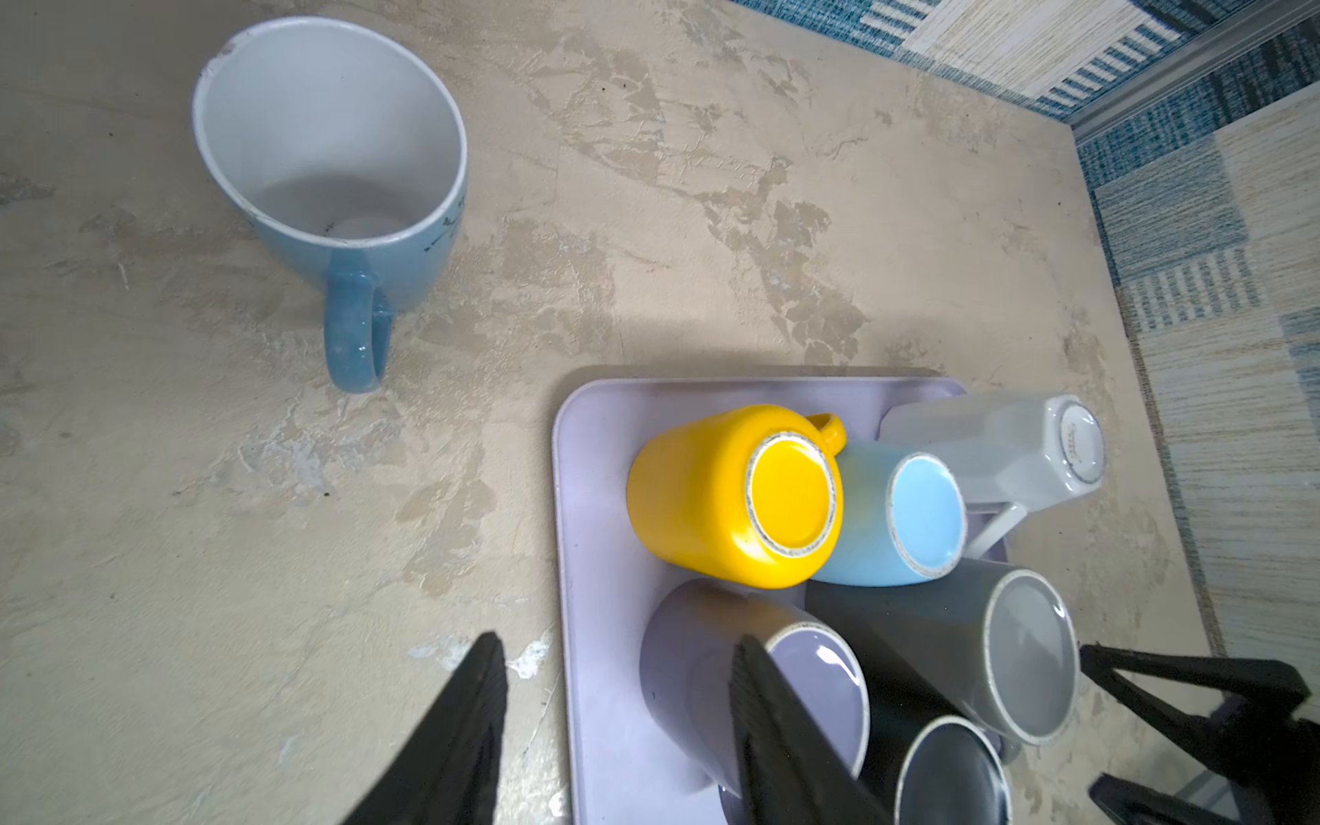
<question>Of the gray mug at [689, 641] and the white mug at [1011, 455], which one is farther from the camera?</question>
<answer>white mug</answer>
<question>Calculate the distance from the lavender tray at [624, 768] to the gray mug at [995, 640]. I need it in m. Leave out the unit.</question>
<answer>0.198</answer>
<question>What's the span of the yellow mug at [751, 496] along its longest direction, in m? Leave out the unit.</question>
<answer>0.115</answer>
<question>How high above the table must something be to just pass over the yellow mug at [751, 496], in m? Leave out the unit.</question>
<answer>0.103</answer>
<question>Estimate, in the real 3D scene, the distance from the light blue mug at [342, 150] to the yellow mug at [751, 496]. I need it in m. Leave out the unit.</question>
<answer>0.234</answer>
